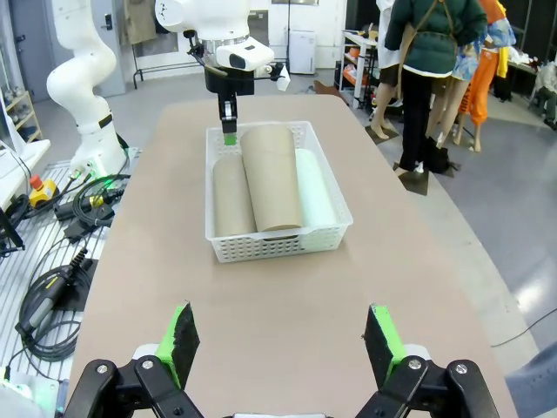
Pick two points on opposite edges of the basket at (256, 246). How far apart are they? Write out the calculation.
Physical span ≈ 21.4 cm
Edge pixels: (205, 197), (336, 181)
Span in pixels = √((336 − 205)² + (197 − 181)²) = 132 px
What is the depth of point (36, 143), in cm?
99.2
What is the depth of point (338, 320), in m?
0.415
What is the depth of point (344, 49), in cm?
324.2
